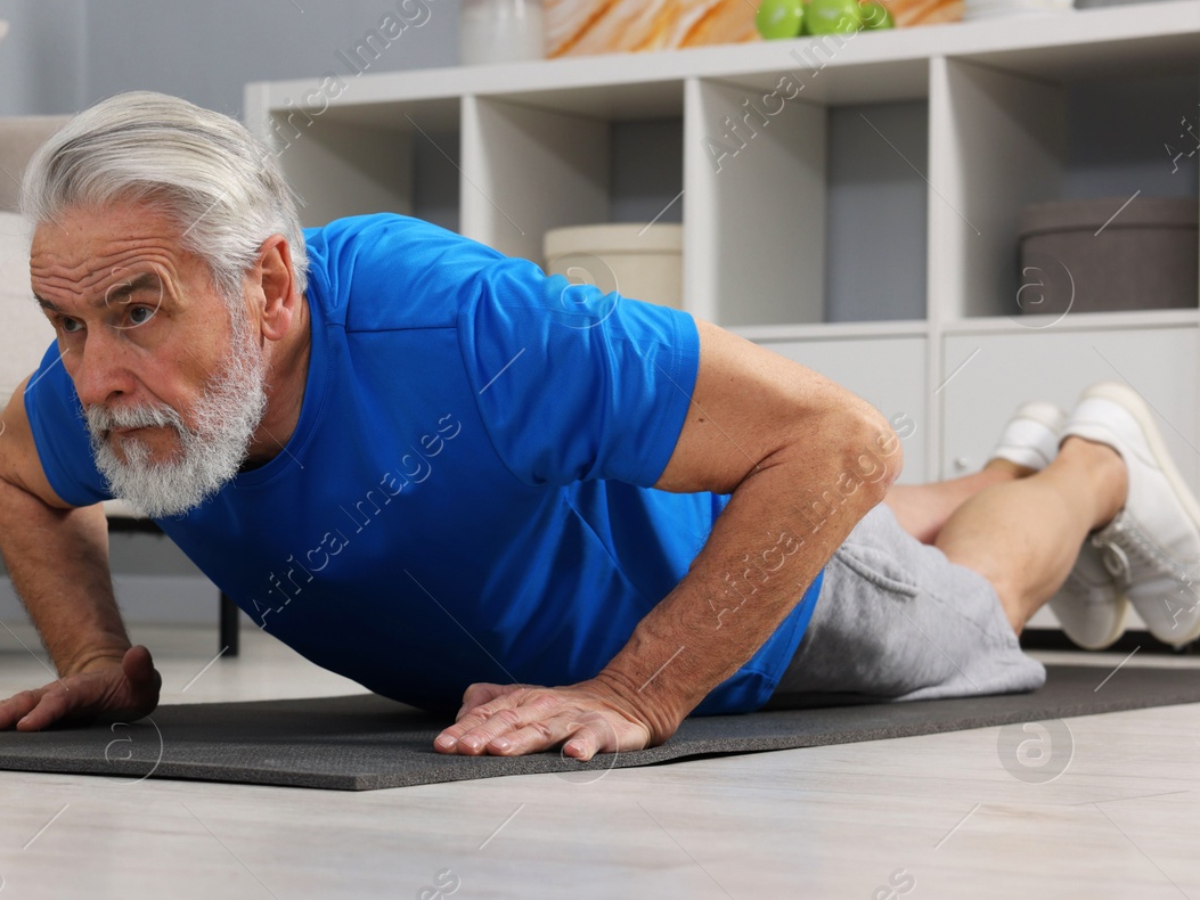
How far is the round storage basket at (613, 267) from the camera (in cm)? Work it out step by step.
Edge pixels: (544, 265), (682, 265)
Actual span ≈ 22.2 cm
Span in the image = 682 - 544 = 138 px
Focal length ≈ 2070 px
Distance from the camera = focal length * actual span / span in the image = 2070 * 22.2 / 138 = 333.0 cm
